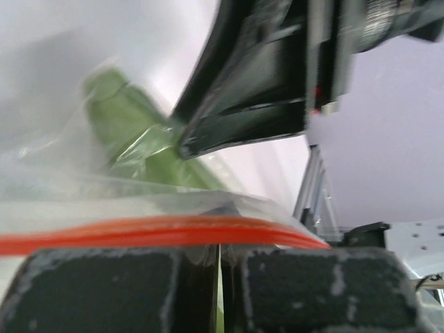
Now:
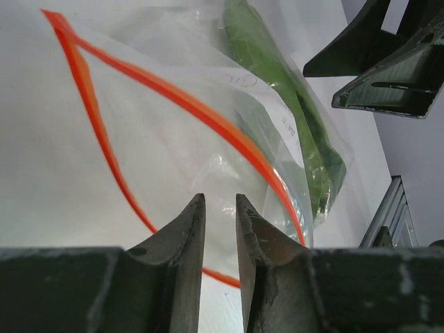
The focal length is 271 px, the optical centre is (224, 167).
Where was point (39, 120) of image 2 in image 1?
out of view
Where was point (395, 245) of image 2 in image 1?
[316, 222]
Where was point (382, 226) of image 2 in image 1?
[305, 208]
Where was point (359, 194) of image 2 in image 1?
[281, 184]
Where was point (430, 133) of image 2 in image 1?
[344, 101]
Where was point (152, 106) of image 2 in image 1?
out of view
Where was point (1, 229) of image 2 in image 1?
out of view
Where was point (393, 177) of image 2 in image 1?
[312, 147]
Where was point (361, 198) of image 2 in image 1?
[283, 187]
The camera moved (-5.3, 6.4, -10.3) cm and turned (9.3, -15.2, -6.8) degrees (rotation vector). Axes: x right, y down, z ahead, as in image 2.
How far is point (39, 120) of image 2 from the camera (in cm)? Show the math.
Same point in image 1: out of view, so can't triangulate
Estimated depth ~ 16.1 cm
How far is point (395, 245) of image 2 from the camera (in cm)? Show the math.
Same point in image 1: (316, 222)
Lens distortion: small
With the camera's turn undone = (316, 222) rotated by (-9.3, 15.2, 6.8) degrees = (403, 299)
Disparity in y = 299 - 245 = 54 px
Pixels from centre = 299 - 167 = 132 px
Depth = (focal length * move down - pixels from centre * move ahead) / disparity = (271 * 6.4 - 132 * (-10.3)) / 54 = (1734.4 - (-1359.6)) / 54 = 3094 / 54 = 57.3 cm
